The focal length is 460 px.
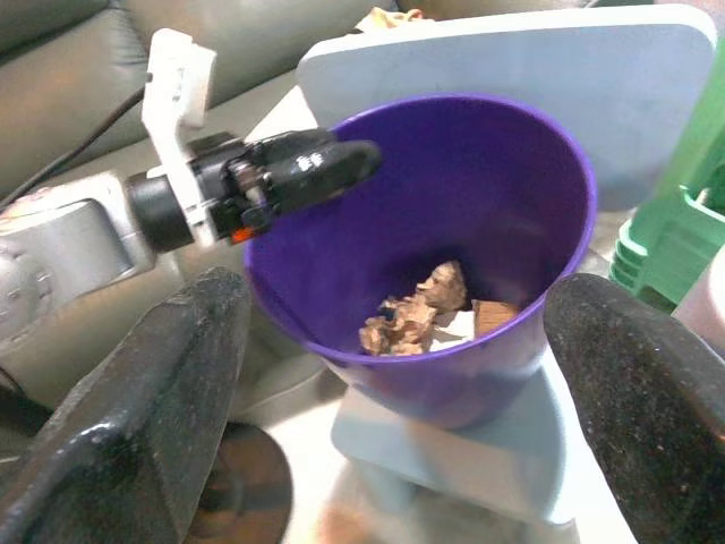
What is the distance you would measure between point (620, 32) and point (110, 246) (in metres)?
0.377

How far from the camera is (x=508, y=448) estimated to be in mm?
519

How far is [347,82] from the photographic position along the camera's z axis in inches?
18.55

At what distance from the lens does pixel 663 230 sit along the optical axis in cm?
63.8

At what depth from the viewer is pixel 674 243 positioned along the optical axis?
63.5 centimetres

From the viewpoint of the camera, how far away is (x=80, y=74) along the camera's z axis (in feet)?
2.953

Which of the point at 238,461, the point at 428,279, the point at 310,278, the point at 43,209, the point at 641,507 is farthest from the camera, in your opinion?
the point at 238,461

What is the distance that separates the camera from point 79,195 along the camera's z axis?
22.1 cm

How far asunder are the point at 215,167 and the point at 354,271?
31.9 centimetres

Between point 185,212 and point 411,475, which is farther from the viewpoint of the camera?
point 411,475

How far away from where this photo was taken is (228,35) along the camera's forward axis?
88.0cm

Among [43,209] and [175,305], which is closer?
[175,305]

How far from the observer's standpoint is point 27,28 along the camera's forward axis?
877 millimetres

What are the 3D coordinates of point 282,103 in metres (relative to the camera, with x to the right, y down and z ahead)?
(-0.135, -0.281, 0.803)

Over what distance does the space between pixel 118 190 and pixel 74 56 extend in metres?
0.878

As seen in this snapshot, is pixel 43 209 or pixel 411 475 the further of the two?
pixel 411 475

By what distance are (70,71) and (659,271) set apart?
1.108m

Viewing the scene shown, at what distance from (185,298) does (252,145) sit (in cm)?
18.9

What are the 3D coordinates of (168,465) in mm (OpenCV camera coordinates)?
(-27, 28, 63)

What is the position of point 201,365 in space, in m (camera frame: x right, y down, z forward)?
(-0.025, 0.016, 0.073)

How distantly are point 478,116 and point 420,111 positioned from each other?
55 millimetres

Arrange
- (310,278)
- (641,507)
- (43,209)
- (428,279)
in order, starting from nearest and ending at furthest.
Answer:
(641,507) → (43,209) → (310,278) → (428,279)

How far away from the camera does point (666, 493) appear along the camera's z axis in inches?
2.56
